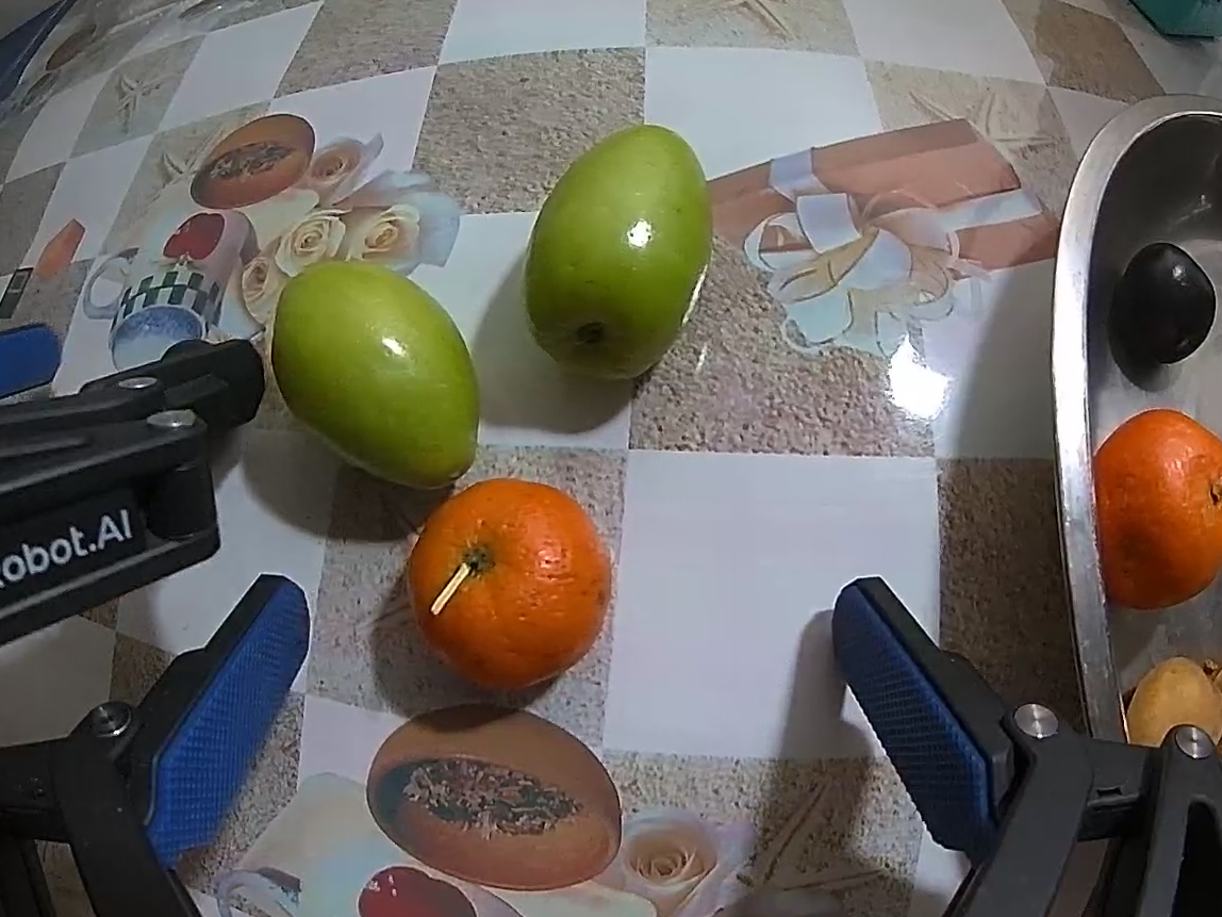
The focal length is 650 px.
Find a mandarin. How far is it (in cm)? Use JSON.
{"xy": [511, 580], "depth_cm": 10.0}
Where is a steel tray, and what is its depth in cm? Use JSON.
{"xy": [1102, 200], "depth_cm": 10.1}
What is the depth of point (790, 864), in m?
0.10
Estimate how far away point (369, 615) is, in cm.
13.1
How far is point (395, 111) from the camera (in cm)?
18.5
